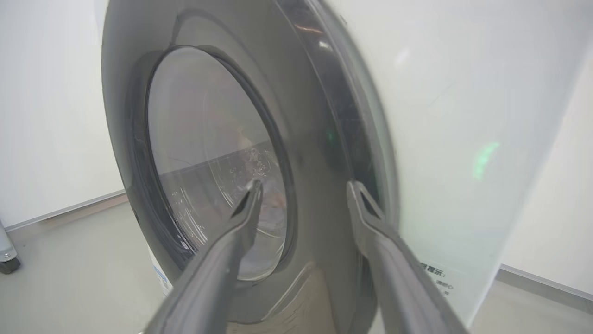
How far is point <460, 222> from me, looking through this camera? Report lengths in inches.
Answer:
Point <460, 222> sits 5.3 inches from the camera.
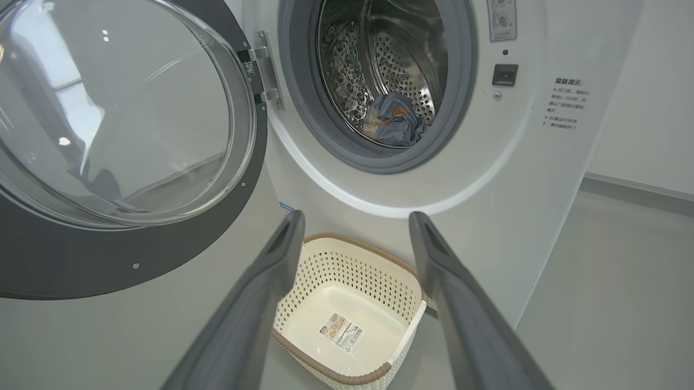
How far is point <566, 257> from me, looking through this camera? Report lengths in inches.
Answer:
Point <566, 257> sits 23.6 inches from the camera.
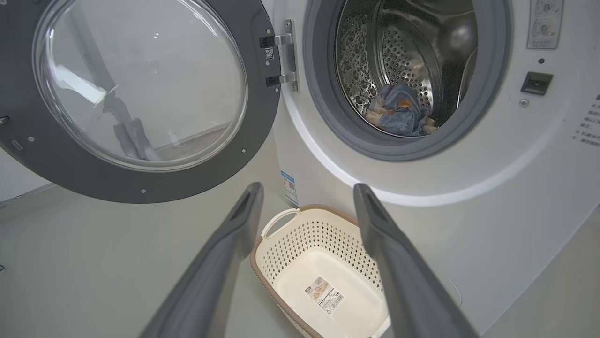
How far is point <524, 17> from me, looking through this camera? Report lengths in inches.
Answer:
Point <524, 17> sits 7.9 inches from the camera.
